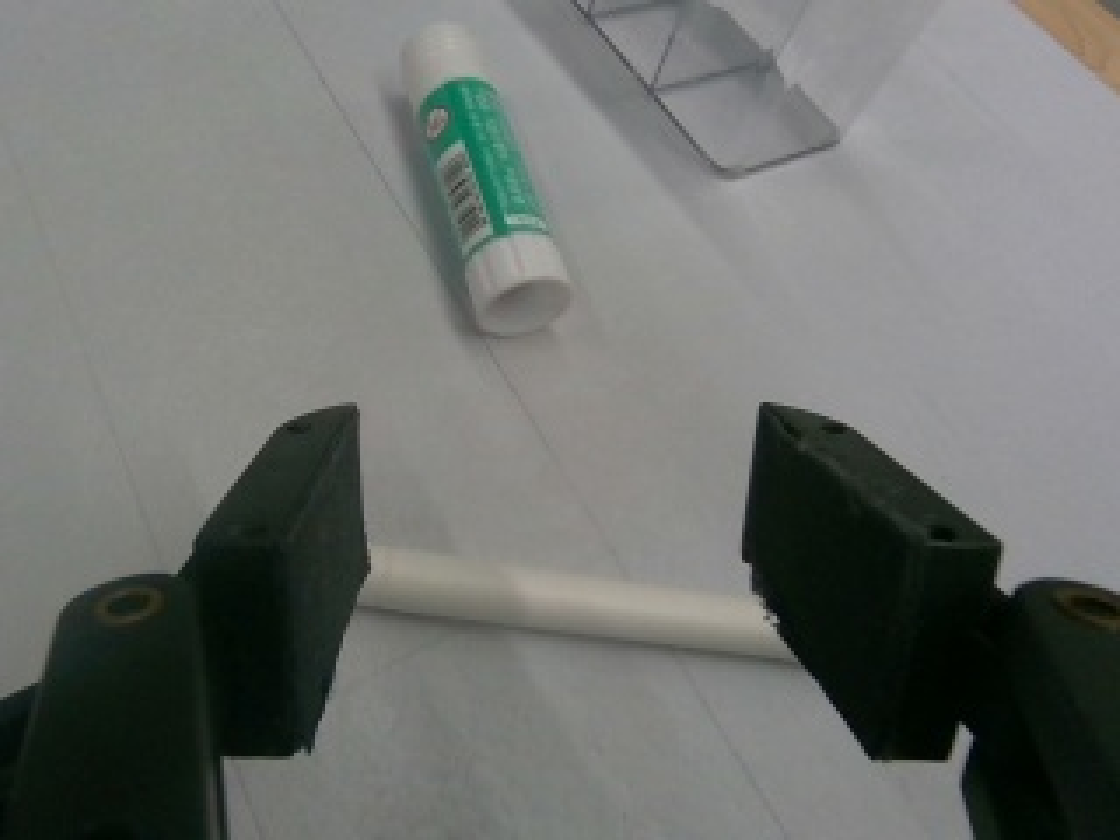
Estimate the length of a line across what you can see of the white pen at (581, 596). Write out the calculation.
True size ≈ 1.3 cm
Edge pixels: (576, 634), (584, 575)
Size in the image = √((584 - 576)² + (634 - 575)²) = 60 px
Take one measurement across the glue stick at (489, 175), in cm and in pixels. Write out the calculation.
True size ≈ 2.4 cm
Edge pixels: (438, 192), (525, 165)
Size in the image = √((525 - 438)² + (192 - 165)²) = 91 px
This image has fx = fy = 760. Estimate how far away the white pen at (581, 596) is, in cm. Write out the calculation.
Distance = focal length · true size / size in the image = 760 · 1.3 / 60 = 16.5 cm
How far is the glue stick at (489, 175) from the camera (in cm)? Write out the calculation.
Distance = focal length · true size / size in the image = 760 · 2.4 / 91 = 20.0 cm
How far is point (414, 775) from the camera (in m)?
0.152
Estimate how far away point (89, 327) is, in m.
0.187
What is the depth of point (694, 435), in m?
0.200
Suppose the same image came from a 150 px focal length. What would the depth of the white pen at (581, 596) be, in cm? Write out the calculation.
Distance = focal length · true size / size in the image = 150 · 1.3 / 60 = 3.2 cm
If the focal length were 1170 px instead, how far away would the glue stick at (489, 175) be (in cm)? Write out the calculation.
Distance = focal length · true size / size in the image = 1170 · 2.4 / 91 = 30.9 cm
